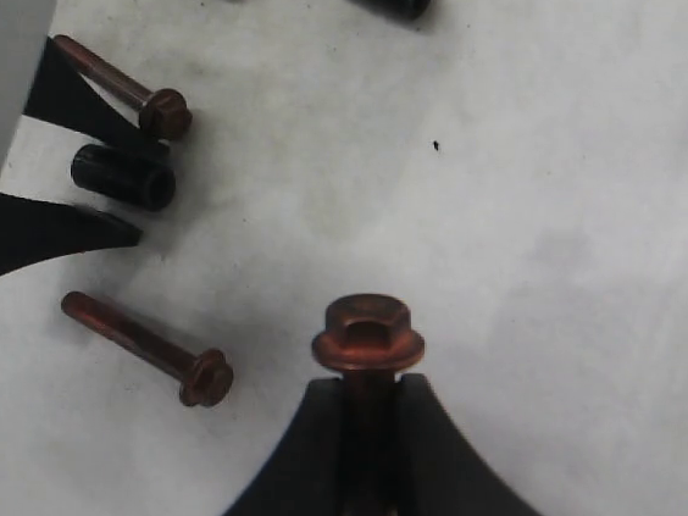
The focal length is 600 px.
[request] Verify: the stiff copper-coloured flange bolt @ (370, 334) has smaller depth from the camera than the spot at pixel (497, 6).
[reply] Yes
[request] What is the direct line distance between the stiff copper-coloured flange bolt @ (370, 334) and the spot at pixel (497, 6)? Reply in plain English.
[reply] Somewhere around 15.3 centimeters.
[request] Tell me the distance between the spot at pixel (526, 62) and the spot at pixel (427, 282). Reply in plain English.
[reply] Approximately 8.2 centimeters.
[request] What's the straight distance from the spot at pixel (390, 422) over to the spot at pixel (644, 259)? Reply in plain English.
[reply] It's about 11.9 centimeters.
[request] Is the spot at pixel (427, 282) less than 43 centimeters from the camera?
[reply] Yes
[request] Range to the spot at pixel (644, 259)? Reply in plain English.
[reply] Close to 18.3 centimeters.
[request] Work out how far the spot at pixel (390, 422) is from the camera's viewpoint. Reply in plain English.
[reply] 10.4 centimeters or so.
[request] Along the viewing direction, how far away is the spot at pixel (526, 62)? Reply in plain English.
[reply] It's 20.1 centimeters away.
